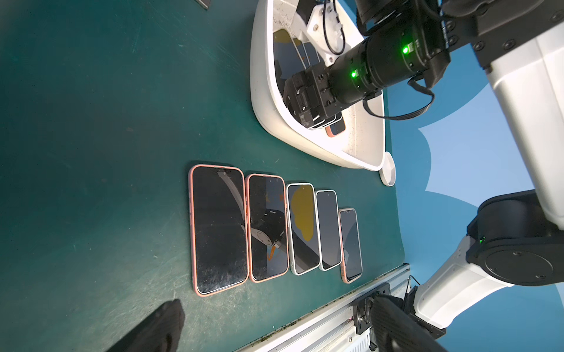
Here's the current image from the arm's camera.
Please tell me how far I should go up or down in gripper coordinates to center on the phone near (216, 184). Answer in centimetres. 2.0cm down
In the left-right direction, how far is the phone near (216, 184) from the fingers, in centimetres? 8.0cm left
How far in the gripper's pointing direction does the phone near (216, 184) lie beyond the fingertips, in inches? 6.6in
